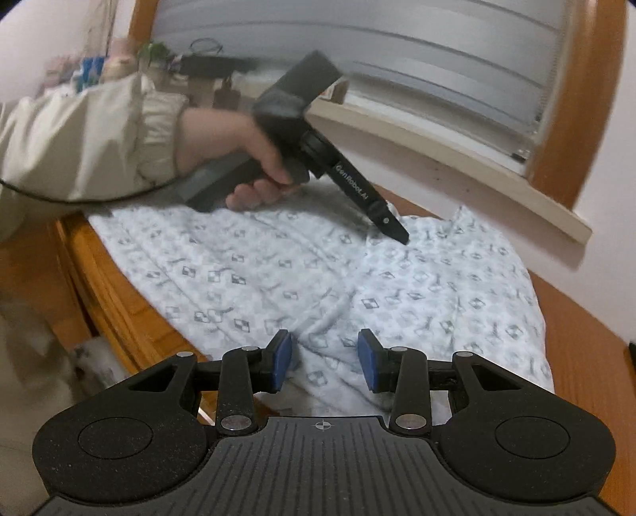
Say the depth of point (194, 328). 15.4 cm
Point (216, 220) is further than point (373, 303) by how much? 5.3 cm
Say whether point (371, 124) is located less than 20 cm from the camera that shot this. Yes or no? No
